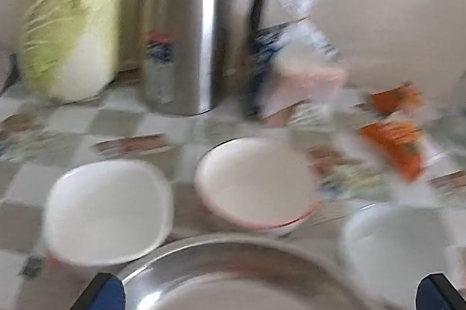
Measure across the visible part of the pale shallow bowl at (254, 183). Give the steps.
Real size: about 11.7 cm
Edges: (196, 171), (318, 196)
Size in the image = sqrt((318 - 196)^2 + (196 - 171)^2) = 125 px
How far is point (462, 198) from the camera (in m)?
0.463
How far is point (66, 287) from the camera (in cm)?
28.8
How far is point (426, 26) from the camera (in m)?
0.546
